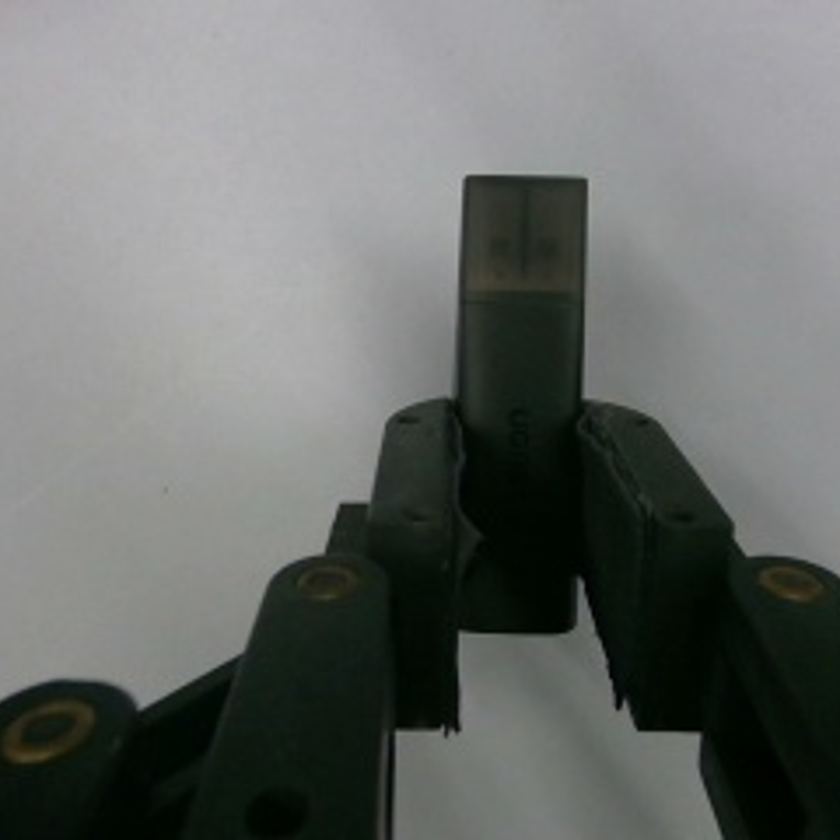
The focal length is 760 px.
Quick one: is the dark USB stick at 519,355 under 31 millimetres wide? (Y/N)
Y
